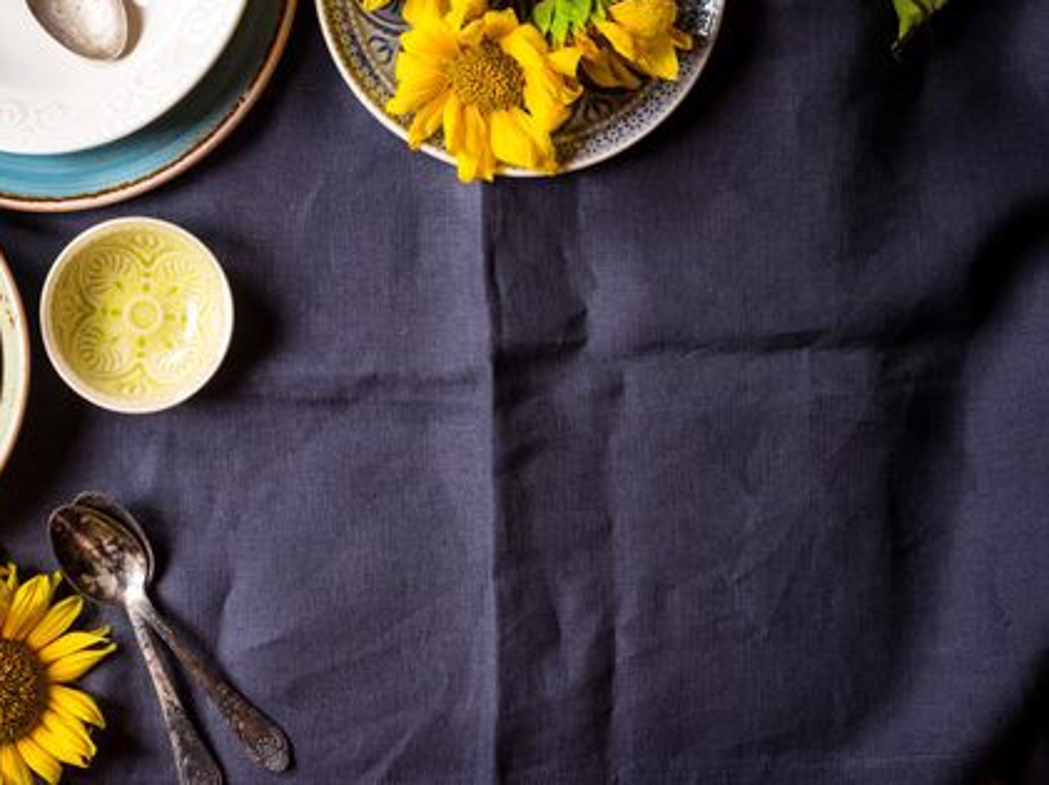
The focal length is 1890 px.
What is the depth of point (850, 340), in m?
1.08
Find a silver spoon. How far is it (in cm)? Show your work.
Pixel: (123, 581)
Edges: (66, 507), (285, 768)
Size in pixels = √((285 − 66)² + (768 − 507)²) = 341 px
True size ≈ 19.3 cm
Depth = focal length × true size / size in pixels = 1890 × 19.3 / 341 = 107.0 cm
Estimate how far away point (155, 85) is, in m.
1.04
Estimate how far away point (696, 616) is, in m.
1.08
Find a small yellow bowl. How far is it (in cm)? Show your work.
Pixel: (135, 315)
Edges: (130, 220), (143, 412)
Size in pixels = √((143 − 130)² + (412 − 220)²) = 192 px
True size ≈ 10.9 cm
Depth = focal length × true size / size in pixels = 1890 × 10.9 / 192 = 107.3 cm
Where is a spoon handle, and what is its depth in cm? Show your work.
Pixel: (225, 696)
Edges: (138, 601), (287, 768)
Size in pixels = √((287 − 138)² + (768 − 601)²) = 224 px
True size ≈ 12.8 cm
Depth = focal length × true size / size in pixels = 1890 × 12.8 / 224 = 108.0 cm
